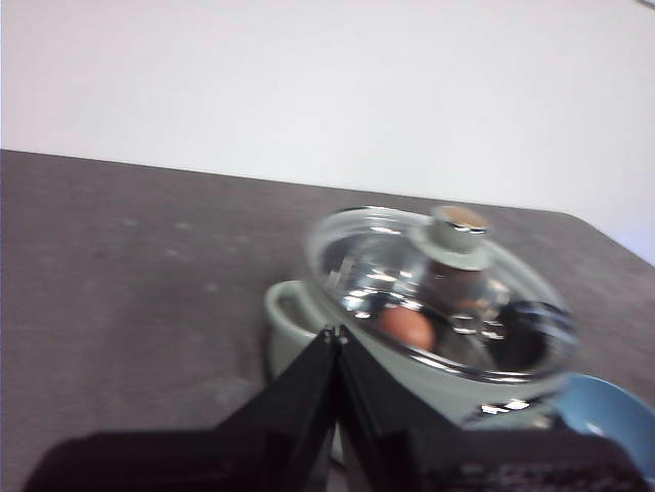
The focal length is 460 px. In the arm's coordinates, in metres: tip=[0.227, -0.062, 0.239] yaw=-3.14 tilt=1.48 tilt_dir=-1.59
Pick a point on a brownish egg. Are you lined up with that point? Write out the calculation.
Brownish egg: at (407, 327)
Spot straight below the gripper: below the image
Offset right in the image ≈ 0.105 m
Offset up in the image ≈ 0.238 m
Image right, in the arm's axes = (cos(yaw), sin(yaw)) = (cos(-3.14), sin(-3.14)) = (-1.000, -0.002)
Image up, in the arm's axes = (-sin(yaw), cos(yaw)) = (0.002, -1.000)
Move = offset right × image right + offset up × image up = 0.105 × (-1.000, -0.002) + 0.238 × (0.002, -1.000) = (-0.105, -0.238) m
Goal = tip + move = (0.227, -0.062) + (-0.105, -0.238) = (0.122, -0.300) m
Length of the move = √((-0.105)² + (-0.238)²) = 0.260 m
Lined up (within 0.02 m)? 0.260 ≥ 0.02, so no
